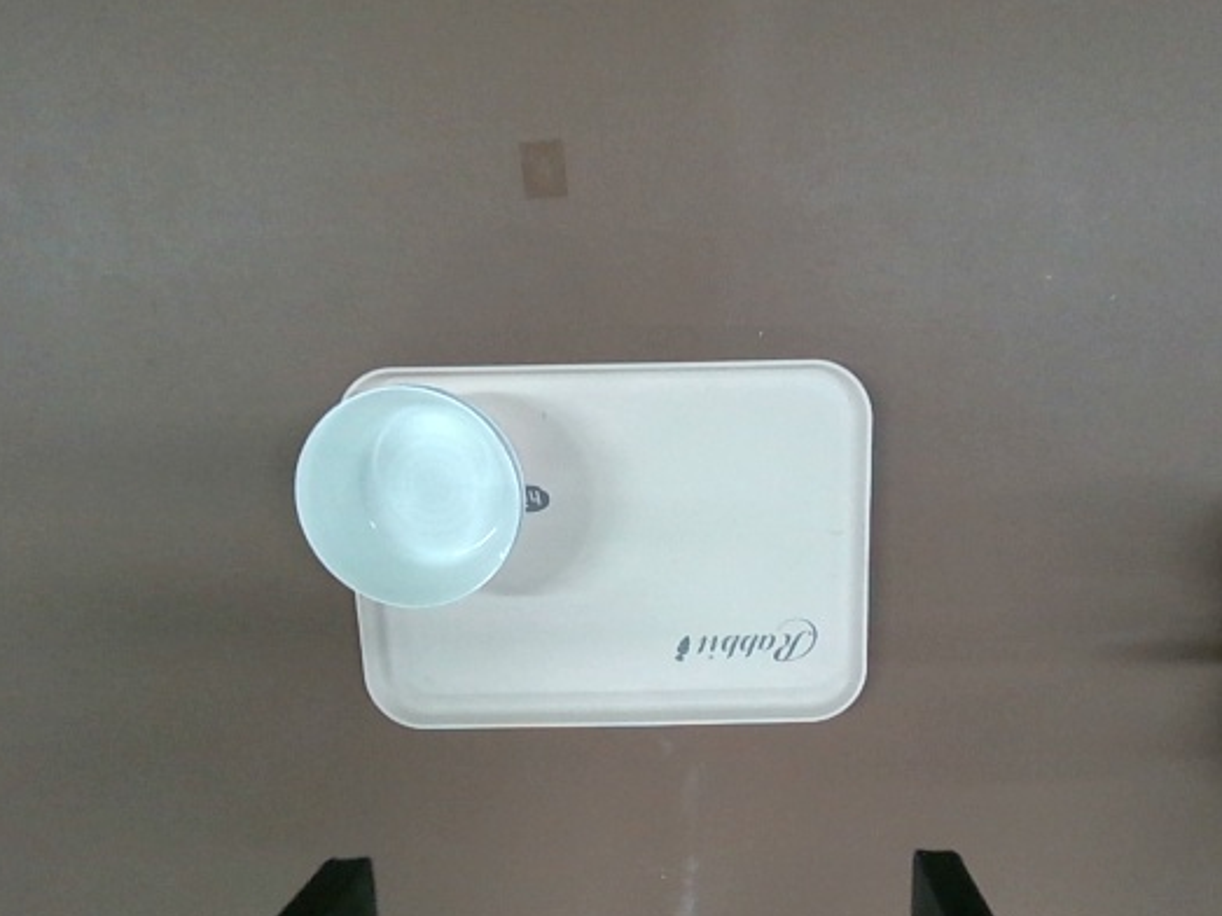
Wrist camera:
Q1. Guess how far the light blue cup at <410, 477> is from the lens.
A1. 0.517 metres

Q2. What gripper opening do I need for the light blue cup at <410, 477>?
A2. 0.118 metres

